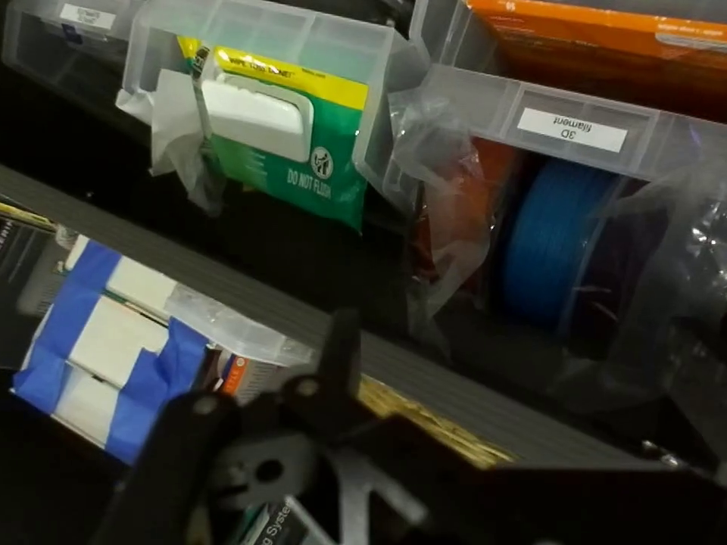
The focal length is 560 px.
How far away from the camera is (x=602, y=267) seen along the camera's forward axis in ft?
1.341

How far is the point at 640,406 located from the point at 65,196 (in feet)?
1.619

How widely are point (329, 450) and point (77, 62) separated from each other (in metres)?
0.867

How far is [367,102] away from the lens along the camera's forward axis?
0.451 m

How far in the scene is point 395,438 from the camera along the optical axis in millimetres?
91

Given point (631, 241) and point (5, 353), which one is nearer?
point (631, 241)

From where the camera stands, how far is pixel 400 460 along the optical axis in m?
0.086

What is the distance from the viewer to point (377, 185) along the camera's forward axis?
489mm

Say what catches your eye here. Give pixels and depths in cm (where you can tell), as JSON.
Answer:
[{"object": "blue spool", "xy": [552, 250], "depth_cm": 47.1}, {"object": "clear bin", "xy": [706, 148]}, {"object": "green wipes packet", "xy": [339, 136], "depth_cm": 49.8}]

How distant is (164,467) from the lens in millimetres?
92

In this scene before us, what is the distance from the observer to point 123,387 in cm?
53.0

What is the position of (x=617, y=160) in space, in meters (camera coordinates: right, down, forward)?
(0.183, -0.081, 0.386)

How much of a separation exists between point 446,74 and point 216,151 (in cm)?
25.4

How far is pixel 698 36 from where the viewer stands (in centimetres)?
36.6

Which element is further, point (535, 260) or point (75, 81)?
point (75, 81)

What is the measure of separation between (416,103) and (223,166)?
0.261 m

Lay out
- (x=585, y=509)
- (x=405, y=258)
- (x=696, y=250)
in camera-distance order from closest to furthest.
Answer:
(x=585, y=509) < (x=696, y=250) < (x=405, y=258)

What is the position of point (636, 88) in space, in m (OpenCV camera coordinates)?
(0.253, -0.171, 0.495)
